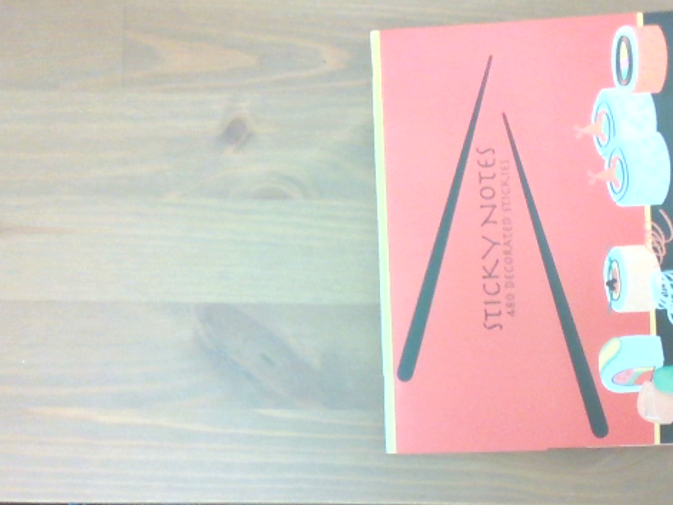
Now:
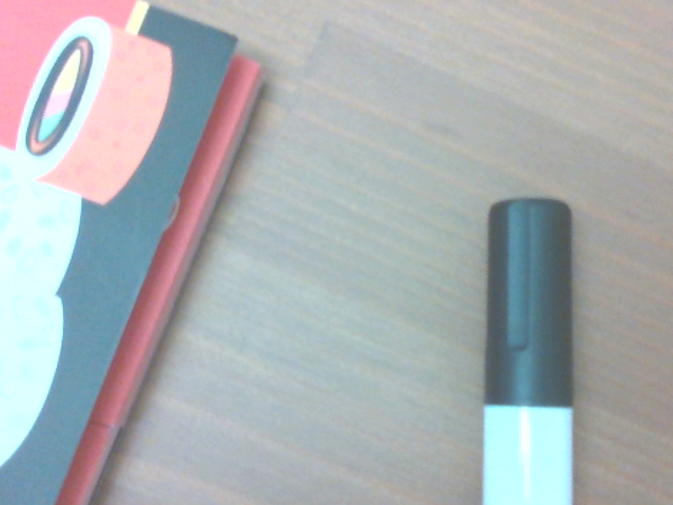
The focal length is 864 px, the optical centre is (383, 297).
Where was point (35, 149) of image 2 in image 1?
[623, 83]
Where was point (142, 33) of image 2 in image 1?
[644, 24]
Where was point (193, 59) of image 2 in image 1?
[668, 25]
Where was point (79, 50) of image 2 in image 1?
[623, 41]
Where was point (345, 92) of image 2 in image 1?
out of view
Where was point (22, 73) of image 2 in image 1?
[606, 58]
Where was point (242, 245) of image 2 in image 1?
out of view
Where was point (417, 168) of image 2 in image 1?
out of view
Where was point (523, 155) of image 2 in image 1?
out of view
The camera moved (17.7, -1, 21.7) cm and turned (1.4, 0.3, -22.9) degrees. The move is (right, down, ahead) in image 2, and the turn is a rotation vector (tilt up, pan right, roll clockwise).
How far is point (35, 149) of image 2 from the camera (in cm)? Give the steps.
In image 1: (623, 83)
Lens distortion: small
Corrected for the turn = (623, 83) rotated by (-1.4, -0.3, 22.9) degrees = (677, 213)
Shift in x = 677 − 35 = 642 px
Pixels from centre = 677 − 383 = 294 px
Depth = (focal length × move right − pixels from centre × move ahead) ÷ shift = (864 × 17.7 − 294 × 21.7) ÷ 642 = (15292.8 − 6379.8) ÷ 642 = 8913 ÷ 642 = 13.9 cm
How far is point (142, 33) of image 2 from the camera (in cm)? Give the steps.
In image 1: (644, 24)
Lens distortion: small
Corrected for the turn = (644, 24) rotated by (-1.4, -0.3, 22.9) degrees = (719, 168)
Shift in x = 719 − 142 = 577 px
Pixels from centre = 719 − 383 = 336 px
Depth = (focal length × move right − pixels from centre × move ahead) ÷ shift = (864 × 17.7 − 336 × 21.7) ÷ 577 = (15292.8 − 7291.2) ÷ 577 = 8001.6 ÷ 577 = 13.9 cm
